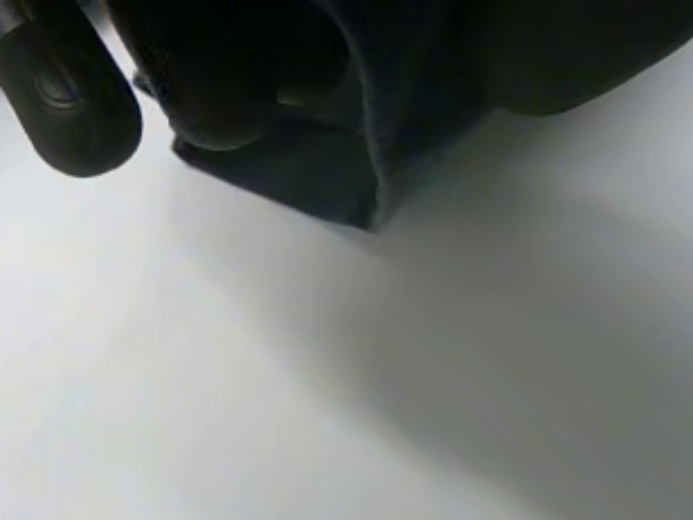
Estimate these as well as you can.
What's the range from the camera to pixel (x=478, y=336) (mm)?

224

From this vantage point, how far off is pixel (x=52, y=496) (mm)?

275

What distance separates pixel (x=111, y=323) from pixel (x=478, y=336) (mm)?

125

